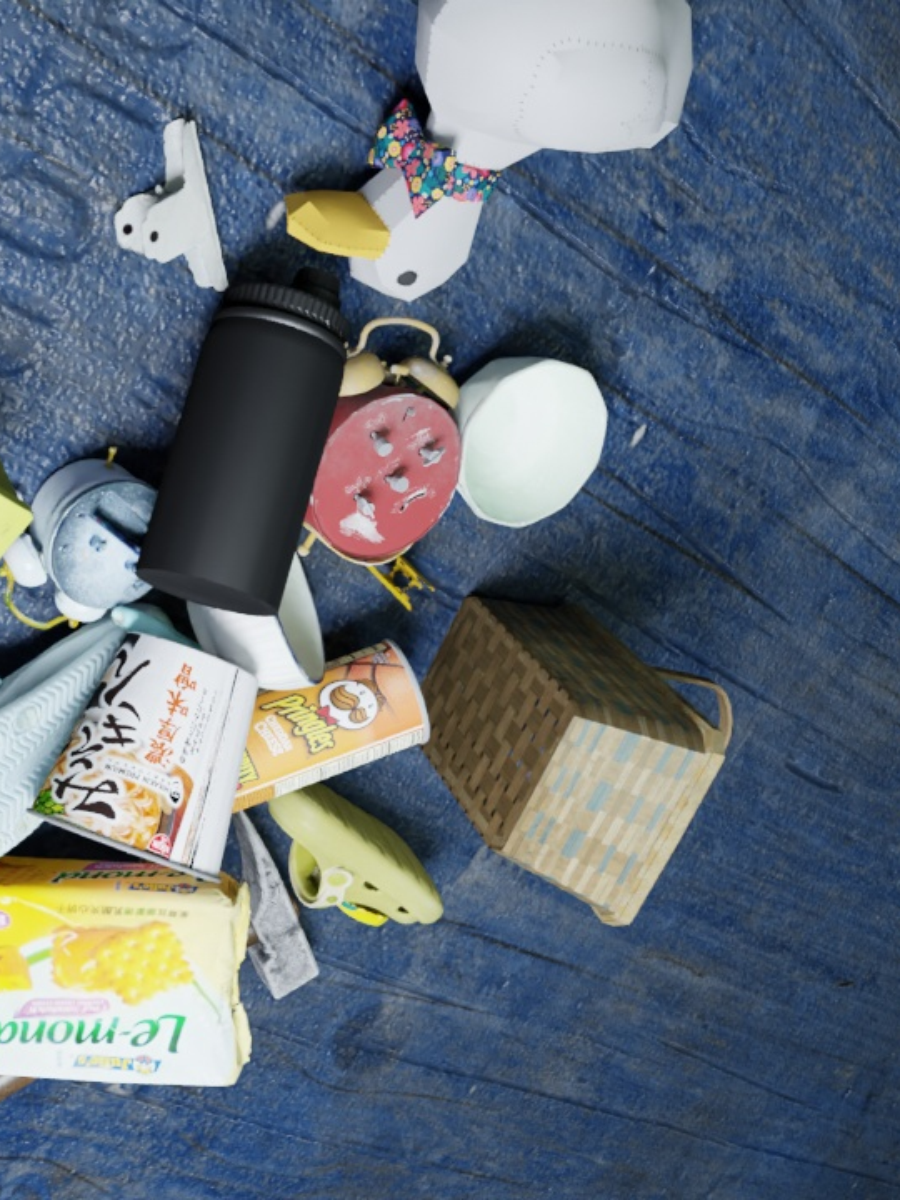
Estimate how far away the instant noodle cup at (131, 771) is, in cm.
91.9
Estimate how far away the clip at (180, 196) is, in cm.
87.6
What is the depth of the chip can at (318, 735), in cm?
102.4
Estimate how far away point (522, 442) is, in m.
1.000
